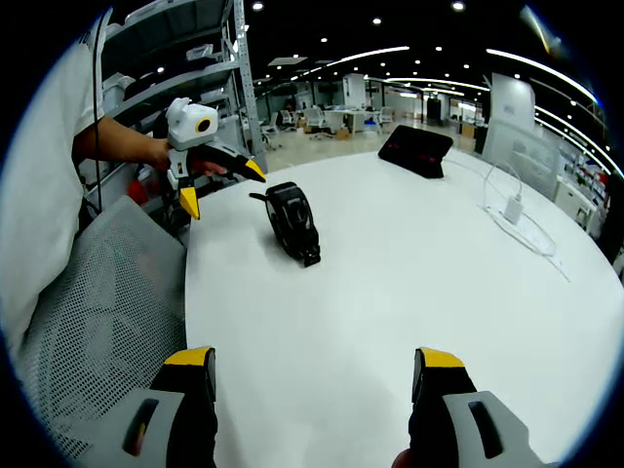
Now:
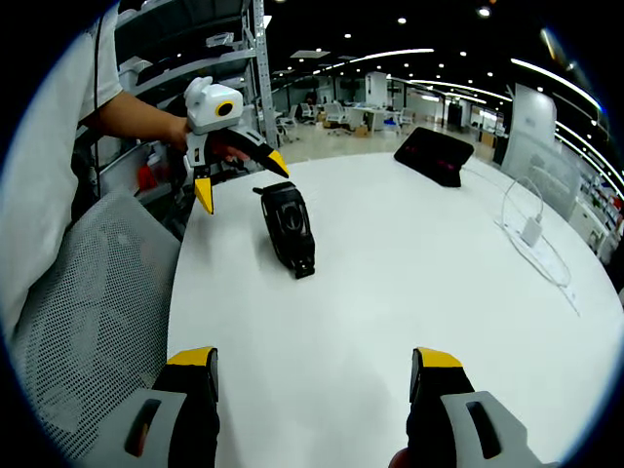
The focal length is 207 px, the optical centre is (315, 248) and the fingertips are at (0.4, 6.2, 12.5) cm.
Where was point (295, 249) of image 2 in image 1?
[302, 240]
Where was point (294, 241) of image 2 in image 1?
[300, 233]
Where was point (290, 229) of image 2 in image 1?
[296, 222]
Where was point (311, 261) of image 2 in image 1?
[317, 250]
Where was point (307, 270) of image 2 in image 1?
[315, 258]
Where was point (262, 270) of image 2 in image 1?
[271, 262]
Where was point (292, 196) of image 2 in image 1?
[296, 193]
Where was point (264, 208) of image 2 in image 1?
[270, 206]
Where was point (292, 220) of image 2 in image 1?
[299, 214]
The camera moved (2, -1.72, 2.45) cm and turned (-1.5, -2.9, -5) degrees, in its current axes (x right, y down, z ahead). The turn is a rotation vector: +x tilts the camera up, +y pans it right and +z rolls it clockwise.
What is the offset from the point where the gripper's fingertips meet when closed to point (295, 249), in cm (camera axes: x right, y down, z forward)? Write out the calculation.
In image 1: (302, 240)
Lens distortion: small
Without the rotation = (302, 240) rotated by (1.5, 2.9, 5) degrees = (313, 234)
Shift in x = 313 − 295 = 18 px
Pixels from centre = 313 − 315 = -2 px
Depth = (focal length × move right − pixels from centre × move ahead) / shift = (207 × 2 − (-2) × 2.45) / 18 = (414 − (-4.9)) / 18 = 418.9 / 18 = 23.3 cm
Right of the camera = (x − centre x) × depth / focal length = (295 − 315) × 23.3 / 207 = -2.3 cm
Down from the camera = (y − centre y) × depth / focal length = (249 − 248) × 23.3 / 207 = 0.1 cm
Offset = (right, down, depth) − fingertips = (-2.3, 0.1, 23.3) − (0.4, 6.2, 12.5) = (-2.7, -6.1, 10.8) cm
Between the fingers? no
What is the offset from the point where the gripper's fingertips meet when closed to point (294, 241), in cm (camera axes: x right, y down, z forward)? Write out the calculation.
In image 1: (300, 233)
Lens distortion: small
Without the rotation = (300, 233) rotated by (1.5, 2.9, 5) degrees = (312, 227)
Shift in x = 312 − 294 = 18 px
Pixels from centre = 312 − 315 = -3 px
Depth = (focal length × move right − pixels from centre × move ahead) / shift = (207 × 2 − (-3) × 2.45) / 18 = (414 − (-7.35)) / 18 = 421.35 / 18 = 23.4 cm
Right of the camera = (x − centre x) × depth / focal length = (294 − 315) × 23.4 / 207 = -2.4 cm
Down from the camera = (y − centre y) × depth / focal length = (241 − 248) × 23.4 / 207 = -0.8 cm
Offset = (right, down, depth) − fingertips = (-2.4, -0.8, 23.4) − (0.4, 6.2, 12.5) = (-2.8, -7.0, 10.9) cm
Between the fingers? no
